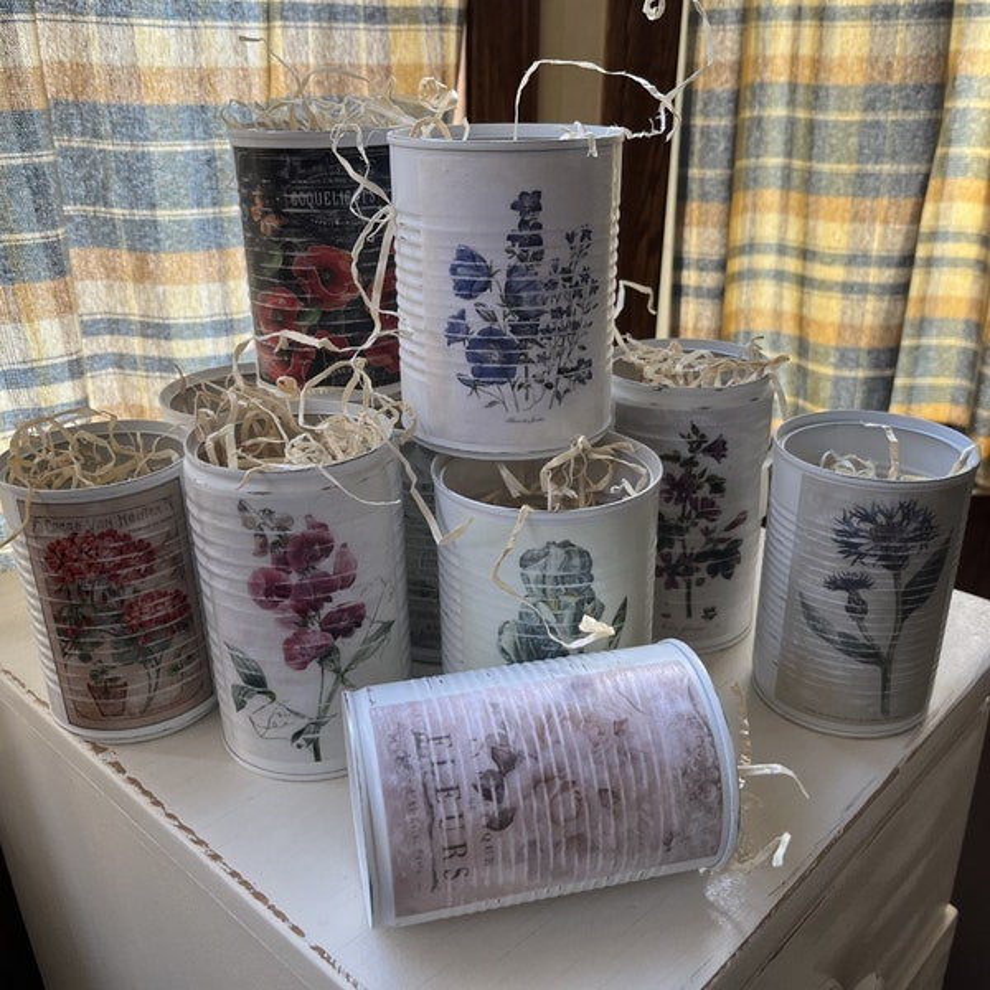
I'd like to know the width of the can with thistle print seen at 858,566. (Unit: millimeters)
67 mm
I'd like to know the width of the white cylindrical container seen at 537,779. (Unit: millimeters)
69 mm
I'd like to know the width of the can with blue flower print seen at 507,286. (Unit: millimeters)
71 mm
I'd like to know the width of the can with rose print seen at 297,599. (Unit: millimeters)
67 mm
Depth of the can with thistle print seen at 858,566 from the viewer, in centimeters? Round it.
53 cm
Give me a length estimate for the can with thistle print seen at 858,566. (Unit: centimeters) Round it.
11 cm
